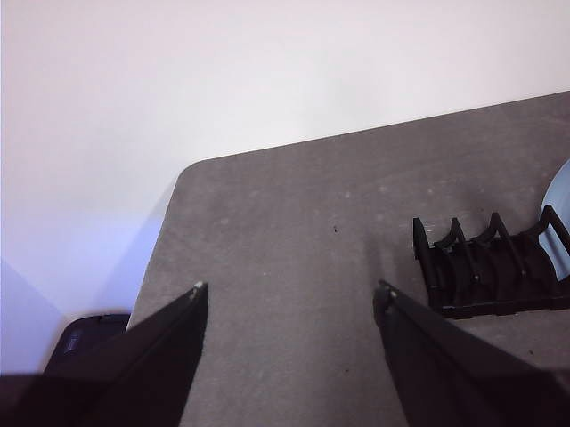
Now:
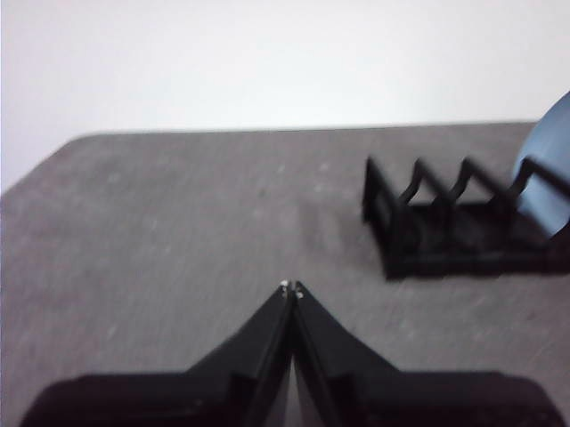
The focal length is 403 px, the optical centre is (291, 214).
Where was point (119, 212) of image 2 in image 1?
[238, 260]
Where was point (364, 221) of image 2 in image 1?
[415, 258]
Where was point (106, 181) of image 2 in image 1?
[220, 225]
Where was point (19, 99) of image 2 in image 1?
[135, 147]
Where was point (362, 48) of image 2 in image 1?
[411, 53]
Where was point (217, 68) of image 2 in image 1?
[282, 96]
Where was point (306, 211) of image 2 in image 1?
[371, 248]
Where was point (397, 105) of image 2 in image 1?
[451, 93]
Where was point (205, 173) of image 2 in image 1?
[289, 208]
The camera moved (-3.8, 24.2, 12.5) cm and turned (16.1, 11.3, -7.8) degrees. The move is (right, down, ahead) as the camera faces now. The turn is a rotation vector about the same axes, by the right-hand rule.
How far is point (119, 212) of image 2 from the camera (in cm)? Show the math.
Match in image 1: (238, 260)
Lens distortion: small
Corrected for the turn = (238, 260) rotated by (-16.1, -11.3, 7.8) degrees = (131, 373)
Shift in y = 373 − 212 = 161 px
Pixels from centre = 373 − 214 = 159 px
Depth = (focal length × move down − pixels from centre × move ahead) / shift = (403 × 24.2 − 159 × 12.5) / 161 = (9752.6 − 1987.5) / 161 = 7765.1 / 161 = 48.2 cm
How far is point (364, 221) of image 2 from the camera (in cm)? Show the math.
Match in image 1: (415, 258)
Lens distortion: small
Corrected for the turn = (415, 258) rotated by (-16.1, -11.3, 7.8) degrees = (323, 387)
Shift in y = 387 − 221 = 166 px
Pixels from centre = 387 − 214 = 173 px
Depth = (focal length × move down − pixels from centre × move ahead) / shift = (403 × 24.2 − 173 × 12.5) / 166 = (9752.6 − 2162.5) / 166 = 7590.1 / 166 = 45.7 cm
